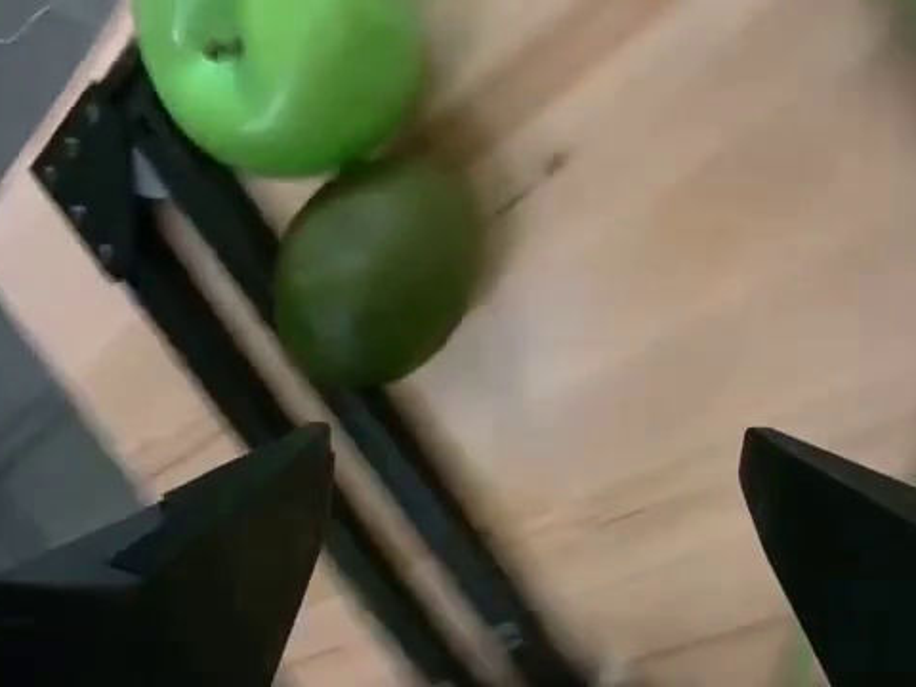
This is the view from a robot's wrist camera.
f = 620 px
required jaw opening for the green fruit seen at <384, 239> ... 7 cm.
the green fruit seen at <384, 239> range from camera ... 20 cm.
